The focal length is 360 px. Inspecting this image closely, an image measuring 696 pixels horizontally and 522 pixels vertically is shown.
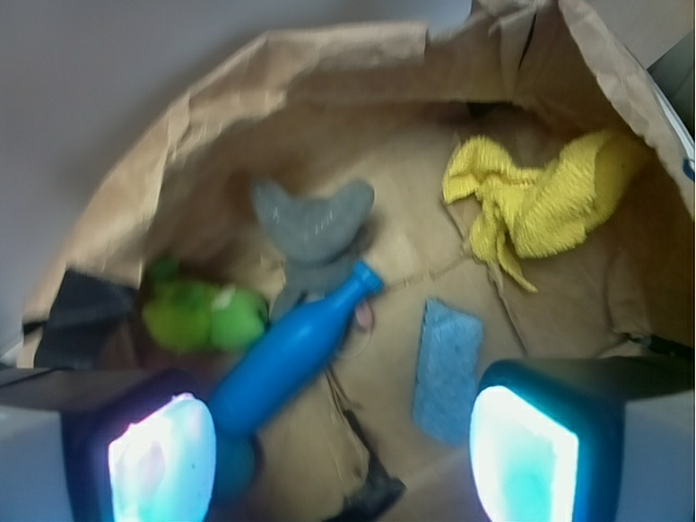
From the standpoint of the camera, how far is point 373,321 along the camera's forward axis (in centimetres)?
20.4

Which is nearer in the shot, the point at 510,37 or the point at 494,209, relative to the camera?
the point at 510,37

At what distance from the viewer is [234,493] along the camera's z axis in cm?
18.1

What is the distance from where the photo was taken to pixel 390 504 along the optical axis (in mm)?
192

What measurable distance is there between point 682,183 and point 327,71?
4.77 inches

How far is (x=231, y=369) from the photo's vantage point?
200 mm

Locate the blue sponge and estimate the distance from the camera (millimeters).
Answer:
(448, 371), 178 millimeters

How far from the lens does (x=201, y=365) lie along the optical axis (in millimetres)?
208

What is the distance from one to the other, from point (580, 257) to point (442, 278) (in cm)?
8.0

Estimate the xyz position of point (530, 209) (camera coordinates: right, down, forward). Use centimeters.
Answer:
(8.0, -2.3, 14.1)

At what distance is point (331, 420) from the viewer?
0.638 ft

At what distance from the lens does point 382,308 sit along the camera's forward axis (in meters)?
0.20

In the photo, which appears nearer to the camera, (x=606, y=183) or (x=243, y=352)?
(x=606, y=183)

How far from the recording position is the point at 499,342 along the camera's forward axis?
7.76 inches

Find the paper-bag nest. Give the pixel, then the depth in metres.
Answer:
(216, 98), 0.128 metres

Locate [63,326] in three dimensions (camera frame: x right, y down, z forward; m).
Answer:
(-0.087, 0.020, 0.111)

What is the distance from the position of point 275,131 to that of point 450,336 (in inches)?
5.40

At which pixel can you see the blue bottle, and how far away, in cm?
[291,353], 17.4 cm

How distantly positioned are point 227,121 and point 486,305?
0.531 feet

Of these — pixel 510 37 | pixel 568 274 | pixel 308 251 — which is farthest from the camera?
pixel 568 274
